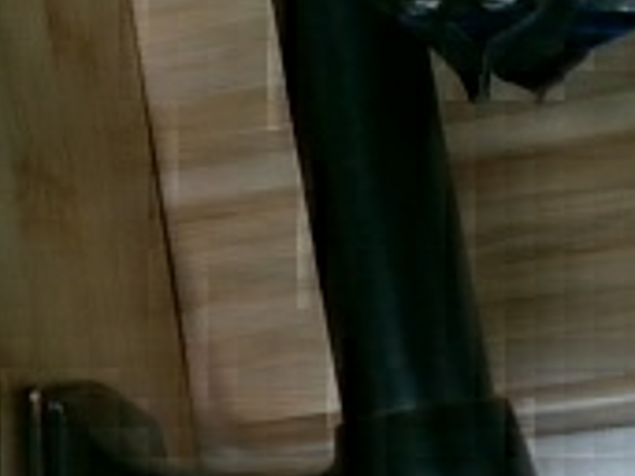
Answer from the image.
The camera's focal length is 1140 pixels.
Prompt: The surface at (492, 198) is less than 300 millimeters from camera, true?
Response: yes

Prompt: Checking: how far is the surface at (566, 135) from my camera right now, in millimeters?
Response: approximately 230 millimeters

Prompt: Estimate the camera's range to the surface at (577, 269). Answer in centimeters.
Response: approximately 22.5 centimeters

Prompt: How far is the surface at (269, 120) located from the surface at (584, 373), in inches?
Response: approximately 3.2 inches

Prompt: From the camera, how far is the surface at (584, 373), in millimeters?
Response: approximately 221 millimeters

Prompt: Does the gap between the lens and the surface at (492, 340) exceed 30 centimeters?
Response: no

